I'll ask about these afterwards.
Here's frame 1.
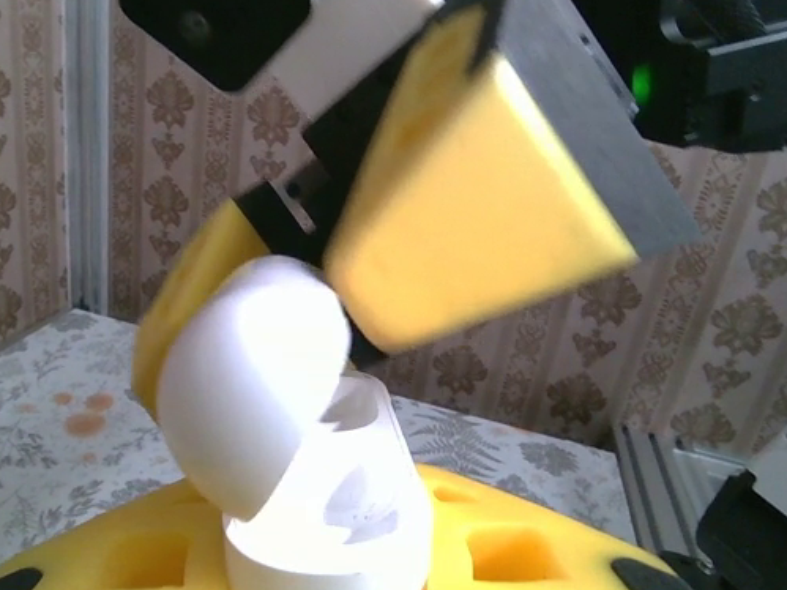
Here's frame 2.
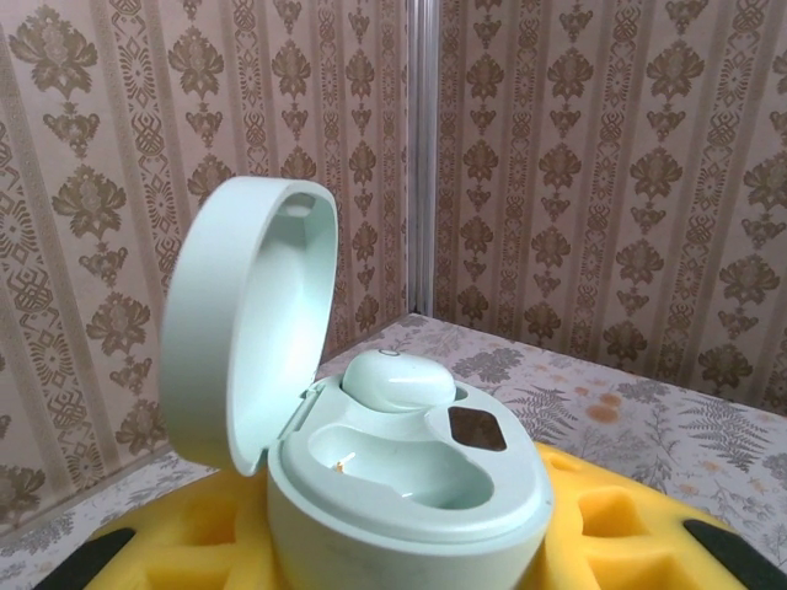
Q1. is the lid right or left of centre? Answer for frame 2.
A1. left

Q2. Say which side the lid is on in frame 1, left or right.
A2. left

